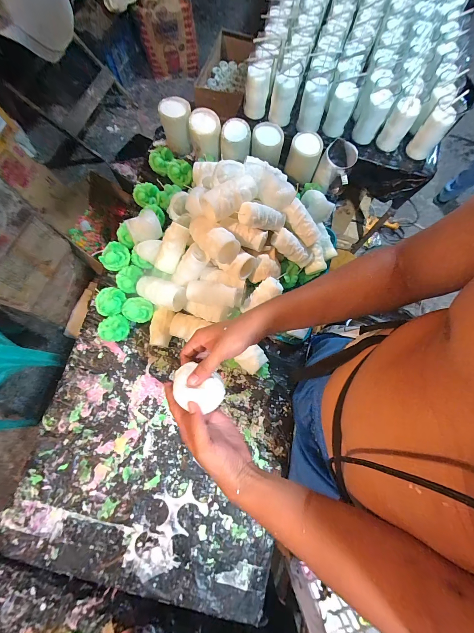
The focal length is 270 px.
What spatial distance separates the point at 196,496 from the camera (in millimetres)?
603

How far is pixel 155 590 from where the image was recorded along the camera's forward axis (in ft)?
1.833

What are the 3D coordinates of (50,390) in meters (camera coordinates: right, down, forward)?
(-0.946, 0.375, 1.354)

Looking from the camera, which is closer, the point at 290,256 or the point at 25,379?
the point at 290,256

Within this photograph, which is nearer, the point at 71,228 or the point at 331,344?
the point at 331,344

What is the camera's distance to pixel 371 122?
0.710 meters

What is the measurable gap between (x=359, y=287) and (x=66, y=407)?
0.688 meters

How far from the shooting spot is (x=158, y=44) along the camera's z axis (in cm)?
156.8

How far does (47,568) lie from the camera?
1.855 ft

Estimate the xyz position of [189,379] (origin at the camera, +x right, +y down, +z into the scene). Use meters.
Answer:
(-0.067, 0.088, 0.376)

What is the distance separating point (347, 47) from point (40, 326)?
1.691m

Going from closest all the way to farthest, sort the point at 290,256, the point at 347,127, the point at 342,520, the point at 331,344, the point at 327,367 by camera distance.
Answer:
the point at 342,520 → the point at 327,367 → the point at 331,344 → the point at 290,256 → the point at 347,127

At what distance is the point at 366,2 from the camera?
2.630ft

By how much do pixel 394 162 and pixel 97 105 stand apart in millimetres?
1635

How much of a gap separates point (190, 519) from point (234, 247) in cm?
60.2

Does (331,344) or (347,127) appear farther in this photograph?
(347,127)

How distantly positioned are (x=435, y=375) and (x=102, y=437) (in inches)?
26.31

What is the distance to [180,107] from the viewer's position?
0.703 m

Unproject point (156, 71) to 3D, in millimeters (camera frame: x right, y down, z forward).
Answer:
(-501, -1527, 1669)

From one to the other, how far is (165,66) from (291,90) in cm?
149.5

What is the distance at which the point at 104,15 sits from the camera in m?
1.295

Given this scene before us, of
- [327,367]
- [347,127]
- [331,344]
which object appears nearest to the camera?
[327,367]

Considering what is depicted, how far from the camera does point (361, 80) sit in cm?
68.0
